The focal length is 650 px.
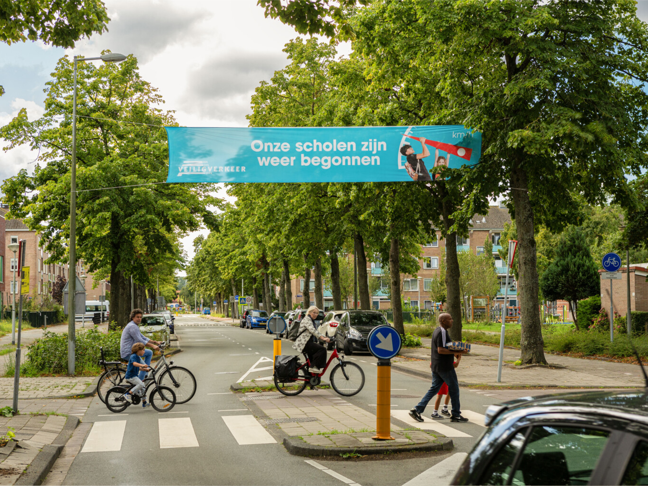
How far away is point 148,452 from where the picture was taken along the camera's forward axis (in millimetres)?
8088

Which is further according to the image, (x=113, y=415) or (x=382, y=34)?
(x=382, y=34)

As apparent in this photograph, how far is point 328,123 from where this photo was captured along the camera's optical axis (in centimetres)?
2781

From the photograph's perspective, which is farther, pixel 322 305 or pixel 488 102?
pixel 322 305

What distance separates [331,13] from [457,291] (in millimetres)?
14829

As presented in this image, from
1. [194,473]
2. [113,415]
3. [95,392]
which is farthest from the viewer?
[95,392]

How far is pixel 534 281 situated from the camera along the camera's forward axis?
59.6 feet

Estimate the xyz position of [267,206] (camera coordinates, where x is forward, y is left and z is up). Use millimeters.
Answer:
(33201, 2918, 1893)

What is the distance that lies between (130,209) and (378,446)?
71.2 feet

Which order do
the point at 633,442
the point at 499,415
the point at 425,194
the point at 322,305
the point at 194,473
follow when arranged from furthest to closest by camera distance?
the point at 322,305 > the point at 425,194 > the point at 194,473 > the point at 499,415 > the point at 633,442

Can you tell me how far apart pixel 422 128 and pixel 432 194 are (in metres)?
6.05

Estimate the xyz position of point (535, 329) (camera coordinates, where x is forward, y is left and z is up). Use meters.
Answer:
(18.32, -5.99, -2.44)

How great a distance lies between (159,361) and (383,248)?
846 inches

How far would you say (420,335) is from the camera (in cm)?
3516

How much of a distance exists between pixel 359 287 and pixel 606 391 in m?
28.6

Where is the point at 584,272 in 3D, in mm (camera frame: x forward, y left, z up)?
(33970, -13715, -1541)

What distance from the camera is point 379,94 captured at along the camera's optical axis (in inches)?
914

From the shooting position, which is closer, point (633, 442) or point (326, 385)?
point (633, 442)

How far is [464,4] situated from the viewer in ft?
53.4

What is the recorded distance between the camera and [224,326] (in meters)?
68.7

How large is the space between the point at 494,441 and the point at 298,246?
31191 millimetres

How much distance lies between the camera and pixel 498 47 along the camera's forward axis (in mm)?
17651

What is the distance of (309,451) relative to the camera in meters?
7.81
